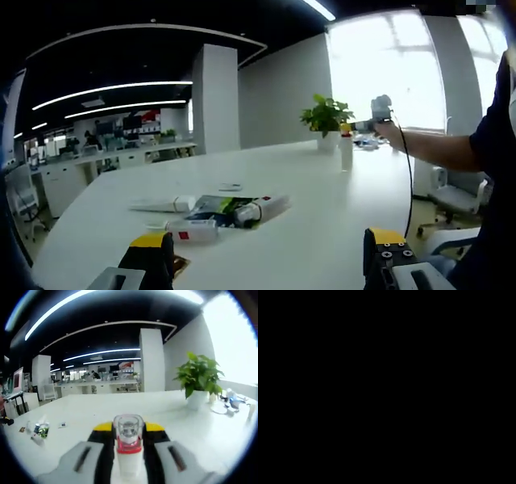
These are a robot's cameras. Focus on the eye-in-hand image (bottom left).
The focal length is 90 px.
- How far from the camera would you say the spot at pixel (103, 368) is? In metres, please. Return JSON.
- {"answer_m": 5.25}
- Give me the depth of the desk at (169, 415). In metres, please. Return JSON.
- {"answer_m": 0.41}
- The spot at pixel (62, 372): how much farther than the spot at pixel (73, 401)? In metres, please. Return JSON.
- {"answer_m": 3.77}
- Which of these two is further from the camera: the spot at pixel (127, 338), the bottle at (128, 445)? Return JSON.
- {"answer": "spot at pixel (127, 338)"}
